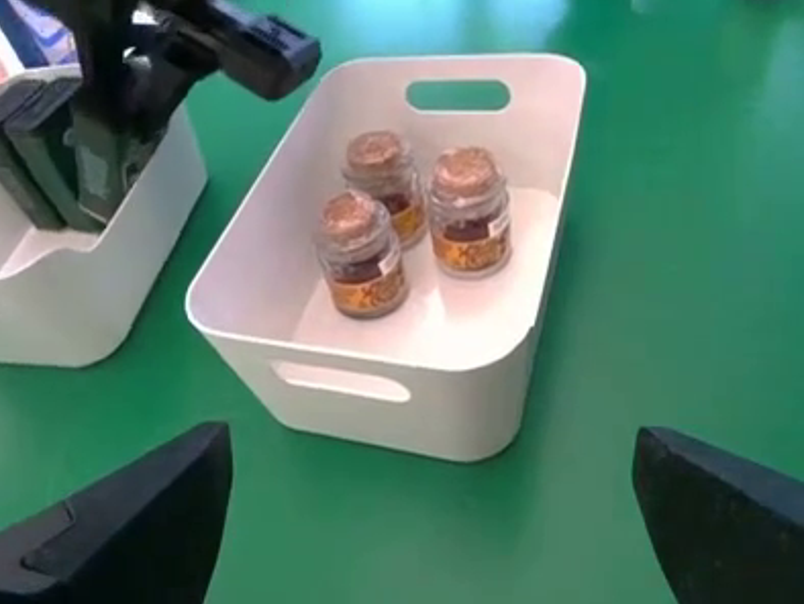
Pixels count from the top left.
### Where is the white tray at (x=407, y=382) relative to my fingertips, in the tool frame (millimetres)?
8 right; 41 down; 124 forward

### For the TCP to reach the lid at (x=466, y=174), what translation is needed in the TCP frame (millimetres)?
41 right; 23 up; 225 forward

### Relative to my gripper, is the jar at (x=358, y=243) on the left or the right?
left

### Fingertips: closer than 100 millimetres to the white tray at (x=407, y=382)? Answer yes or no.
No.

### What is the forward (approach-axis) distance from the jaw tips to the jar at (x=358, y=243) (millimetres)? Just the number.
212

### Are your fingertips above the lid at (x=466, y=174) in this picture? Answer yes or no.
No.

